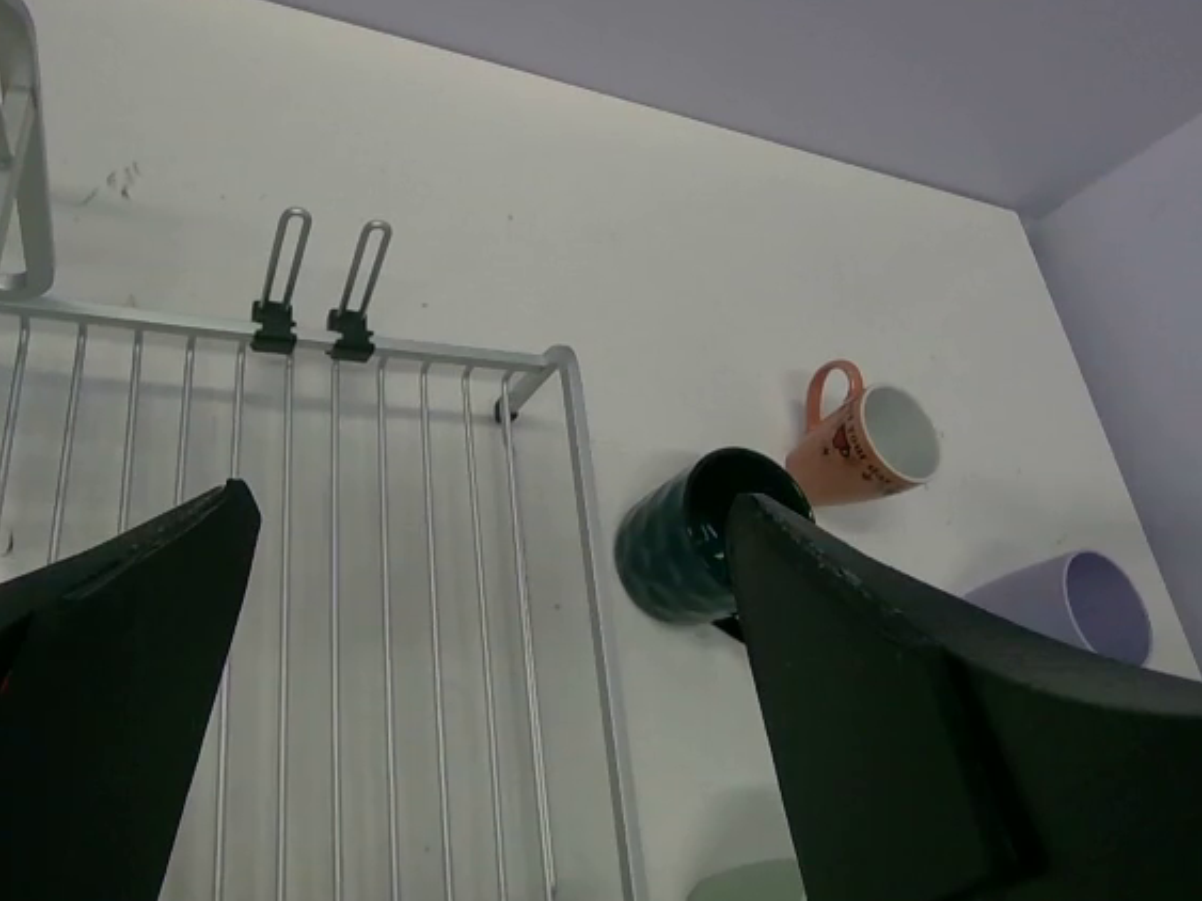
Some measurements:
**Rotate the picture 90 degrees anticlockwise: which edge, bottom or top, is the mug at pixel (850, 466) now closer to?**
Top.

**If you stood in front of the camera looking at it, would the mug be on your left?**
Yes.

